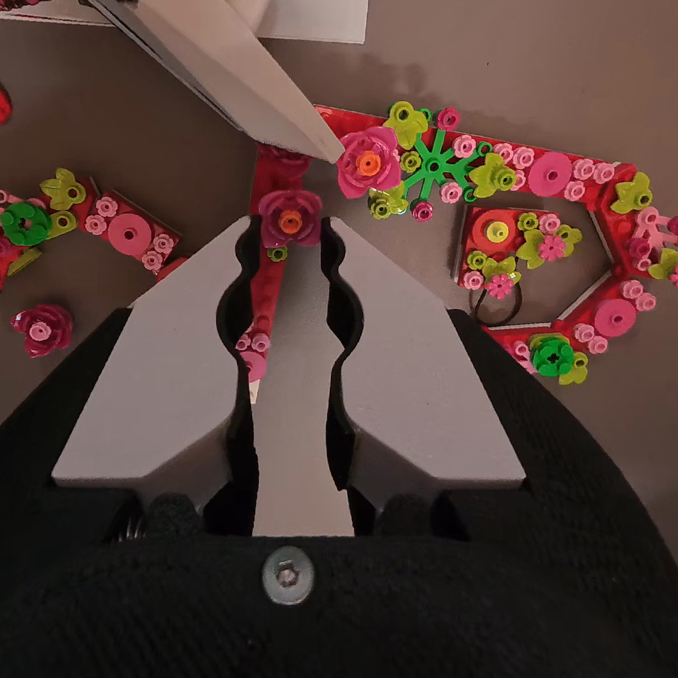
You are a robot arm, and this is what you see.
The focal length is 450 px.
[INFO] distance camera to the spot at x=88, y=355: 0.082 m
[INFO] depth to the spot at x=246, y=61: 0.094 m
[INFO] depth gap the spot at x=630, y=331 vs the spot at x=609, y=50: 0.051 m
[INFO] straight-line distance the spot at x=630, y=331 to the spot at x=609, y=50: 0.115 m
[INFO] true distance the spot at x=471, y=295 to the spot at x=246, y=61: 0.136 m
